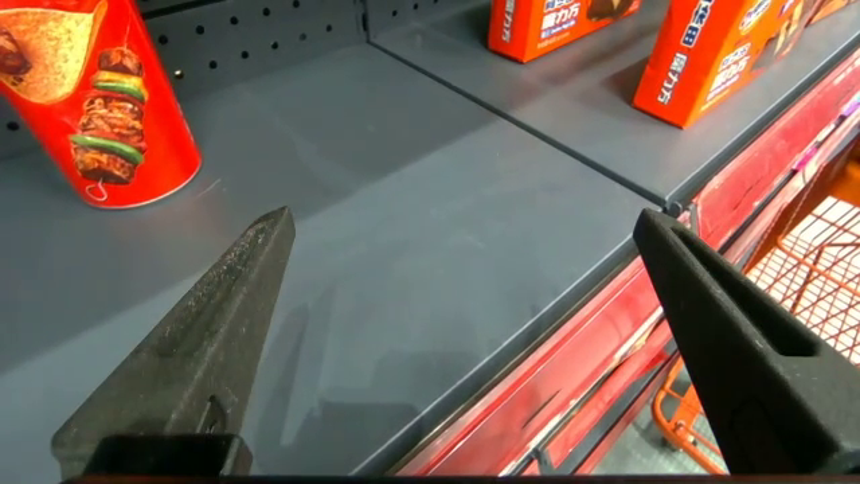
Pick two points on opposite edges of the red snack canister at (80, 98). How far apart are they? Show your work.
Real size ~ 6.3 cm
Endpoints: (28, 122), (159, 64)
Size in pixels = sqrt((159 - 28)**2 + (122 - 64)**2) = 143 px
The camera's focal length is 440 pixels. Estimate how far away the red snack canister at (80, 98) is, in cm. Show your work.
Depth = focal length * real size / size in pixels = 440 * 6.3 / 143 = 19.4 cm
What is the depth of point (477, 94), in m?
0.31
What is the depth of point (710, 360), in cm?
8.8
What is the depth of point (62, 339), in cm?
18.2
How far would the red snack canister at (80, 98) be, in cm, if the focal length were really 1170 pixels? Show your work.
Depth = focal length * real size / size in pixels = 1170 * 6.3 / 143 = 51.5 cm
